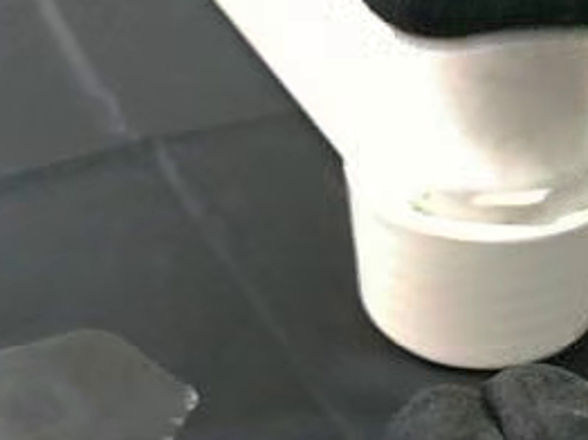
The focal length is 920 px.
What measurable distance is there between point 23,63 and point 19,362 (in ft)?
0.440

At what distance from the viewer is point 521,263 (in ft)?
0.527

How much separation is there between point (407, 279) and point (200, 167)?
92 millimetres

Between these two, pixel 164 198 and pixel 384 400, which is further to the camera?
pixel 164 198

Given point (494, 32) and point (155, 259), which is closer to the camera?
point (494, 32)

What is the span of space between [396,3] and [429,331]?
0.301 feet

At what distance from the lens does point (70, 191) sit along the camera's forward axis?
24.3 cm

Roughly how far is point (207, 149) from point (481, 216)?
11.2cm

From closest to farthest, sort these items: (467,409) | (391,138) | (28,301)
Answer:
1. (467,409)
2. (391,138)
3. (28,301)

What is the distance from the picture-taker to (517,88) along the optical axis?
147 millimetres

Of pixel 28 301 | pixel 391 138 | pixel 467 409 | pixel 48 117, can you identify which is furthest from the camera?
pixel 48 117

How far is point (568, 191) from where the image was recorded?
158mm

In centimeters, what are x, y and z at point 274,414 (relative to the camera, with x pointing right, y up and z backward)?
(-0.3, -3.7, -17.5)

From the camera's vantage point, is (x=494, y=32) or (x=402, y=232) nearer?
(x=494, y=32)

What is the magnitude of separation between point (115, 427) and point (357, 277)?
0.062 metres

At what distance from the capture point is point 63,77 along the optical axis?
293 millimetres

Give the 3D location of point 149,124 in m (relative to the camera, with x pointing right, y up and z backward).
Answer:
(-0.038, 0.026, -0.266)

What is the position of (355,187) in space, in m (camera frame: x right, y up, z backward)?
(0.012, 0.006, -0.173)

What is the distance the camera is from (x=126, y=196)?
239 millimetres

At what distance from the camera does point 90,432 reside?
6.94 inches

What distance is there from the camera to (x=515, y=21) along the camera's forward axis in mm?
95

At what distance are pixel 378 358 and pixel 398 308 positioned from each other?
14 mm

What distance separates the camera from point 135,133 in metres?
0.263
